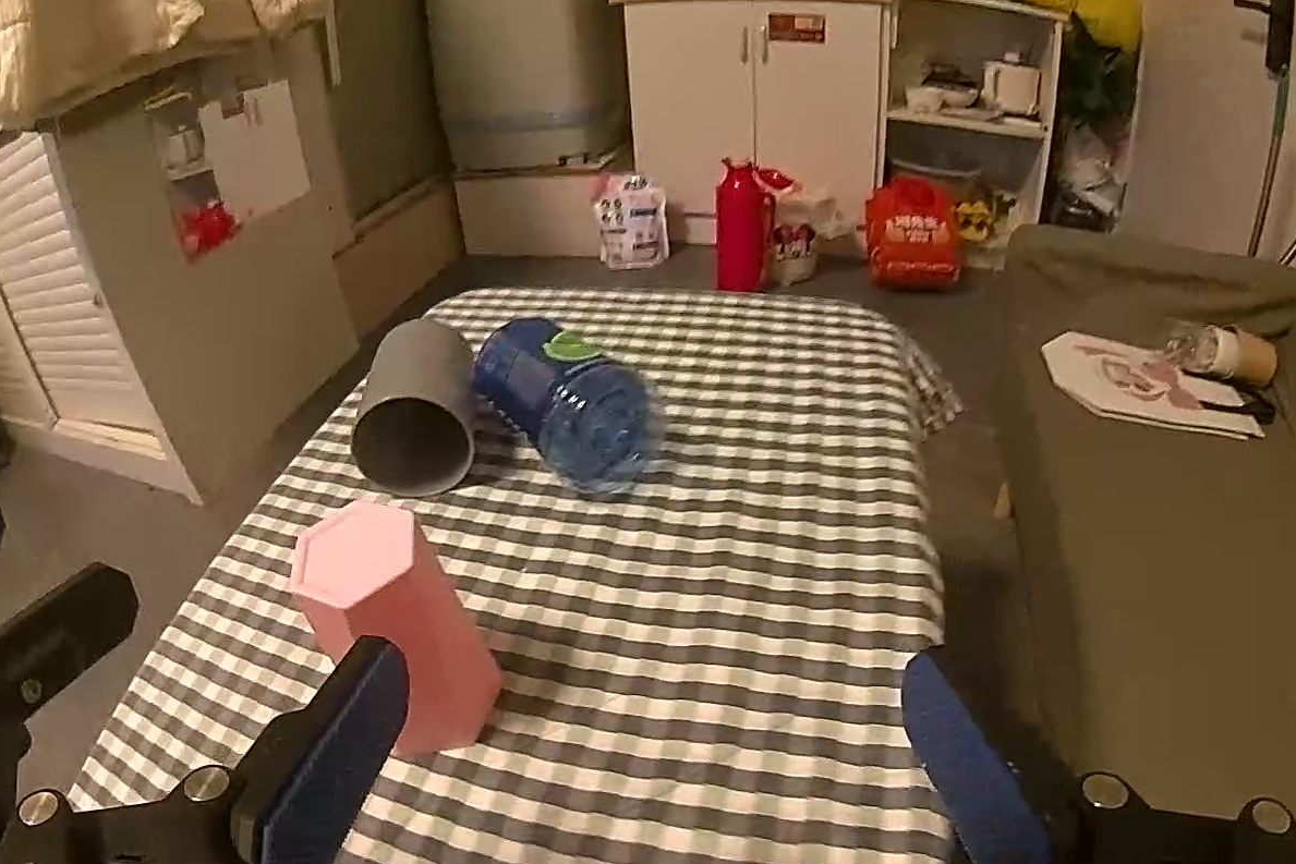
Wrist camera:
In relation to the pink cup at pixel (364, 576), is the blue plastic bottle at pixel (582, 404) right or left in the image?
right

In the displayed image, does the blue plastic bottle at pixel (582, 404) lie down or up relative to the pink cup at pixel (364, 576)?
up

Quick one: the blue plastic bottle at pixel (582, 404) wider than 3.8 inches? Write 1 for yes and 0 for no.
0

Does the grey round cup at pixel (413, 443) have to shift right or left so it's in the horizontal middle of the photo?
right

Which is true of the grey round cup at pixel (413, 443) compared with the pink cup at pixel (364, 576): it is farther from the camera, or it is closer to the camera?
farther

Tell me whether the grey round cup at pixel (413, 443) needs to go down or up in the image to reach the pink cup at pixel (364, 576).
down

